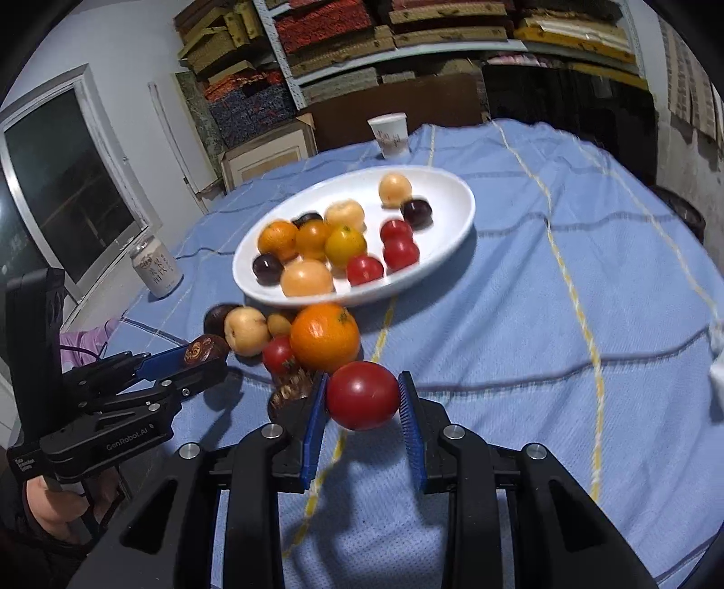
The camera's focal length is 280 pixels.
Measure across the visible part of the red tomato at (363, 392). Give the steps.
True size ≈ 3.0 cm
Endpoints: (363, 360), (363, 430)
Size in the image = 430 - 360 = 70 px
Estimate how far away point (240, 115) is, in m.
1.252
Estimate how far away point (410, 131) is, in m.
1.112
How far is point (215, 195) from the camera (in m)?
1.443
